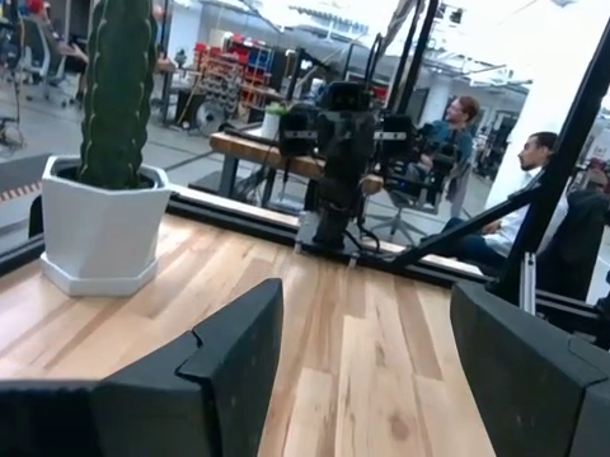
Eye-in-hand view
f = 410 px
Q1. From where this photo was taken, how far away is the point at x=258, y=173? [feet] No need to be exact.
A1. roughly 8 feet

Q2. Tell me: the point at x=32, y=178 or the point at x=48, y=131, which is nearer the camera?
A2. the point at x=32, y=178

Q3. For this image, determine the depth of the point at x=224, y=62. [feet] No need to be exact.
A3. roughly 16 feet

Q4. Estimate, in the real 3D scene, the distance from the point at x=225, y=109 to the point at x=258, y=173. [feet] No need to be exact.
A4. roughly 10 feet

